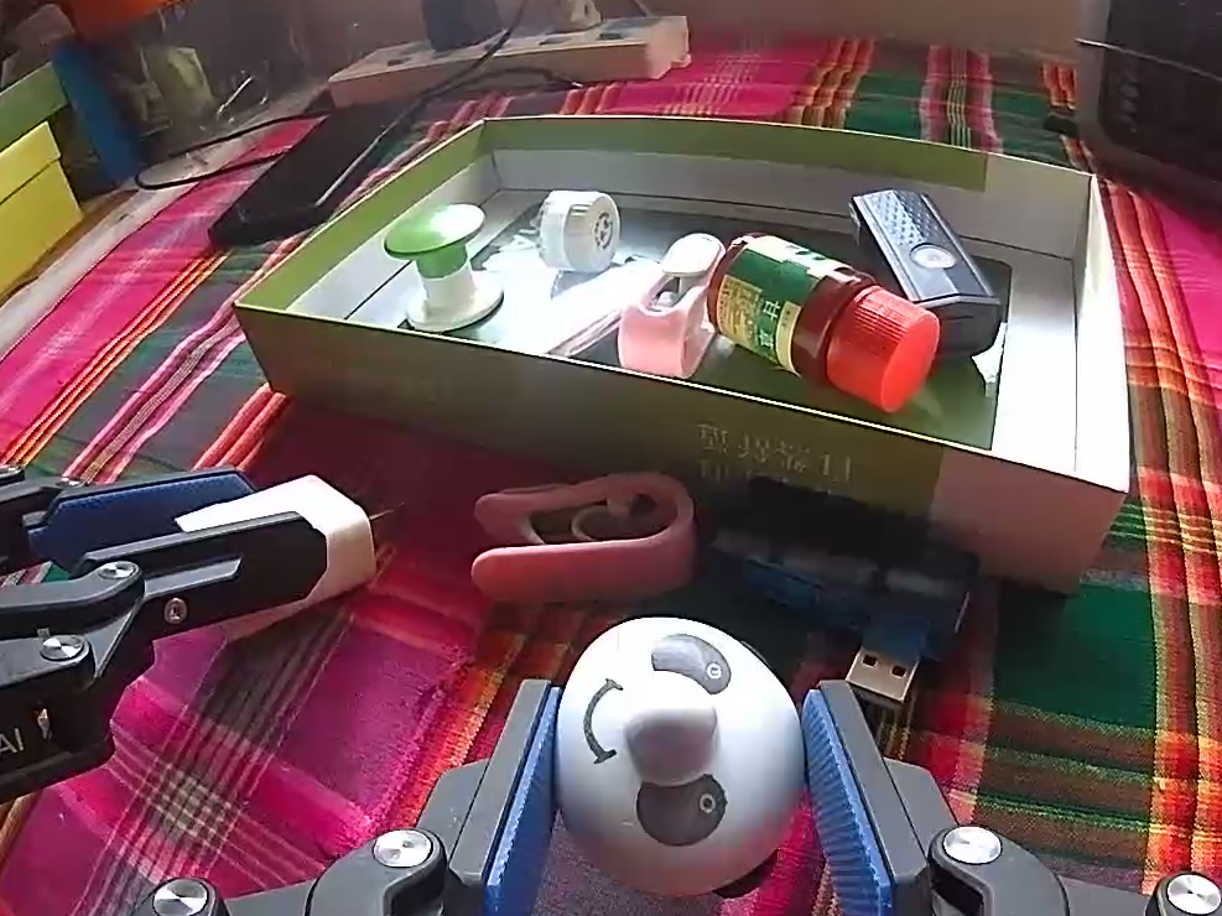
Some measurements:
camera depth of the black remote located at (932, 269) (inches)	7.7
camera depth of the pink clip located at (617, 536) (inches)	6.4
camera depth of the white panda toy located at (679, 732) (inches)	4.0
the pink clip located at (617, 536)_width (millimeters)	25
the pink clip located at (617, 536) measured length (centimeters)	4.4
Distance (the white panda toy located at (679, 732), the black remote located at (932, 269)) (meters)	0.153
